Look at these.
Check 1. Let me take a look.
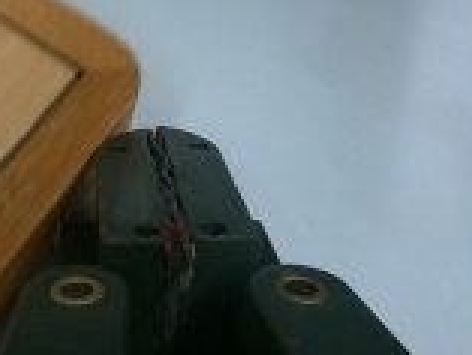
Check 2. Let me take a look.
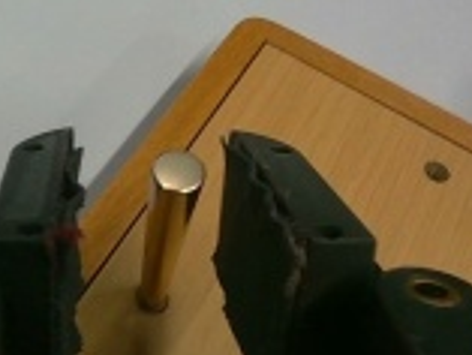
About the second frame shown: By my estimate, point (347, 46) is 21.3 cm from the camera.
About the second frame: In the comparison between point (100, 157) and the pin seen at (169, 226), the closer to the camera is the pin seen at (169, 226).
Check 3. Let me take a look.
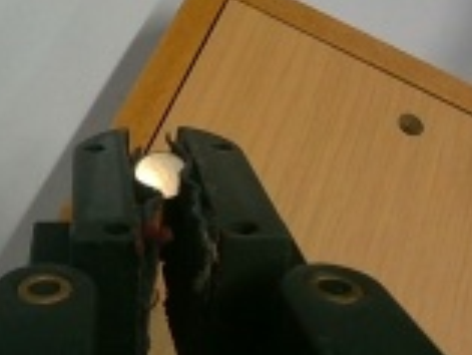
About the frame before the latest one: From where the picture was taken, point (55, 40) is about 18.2 cm away.
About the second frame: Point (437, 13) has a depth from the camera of 23.4 cm.
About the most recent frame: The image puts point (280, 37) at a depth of 15.9 cm.
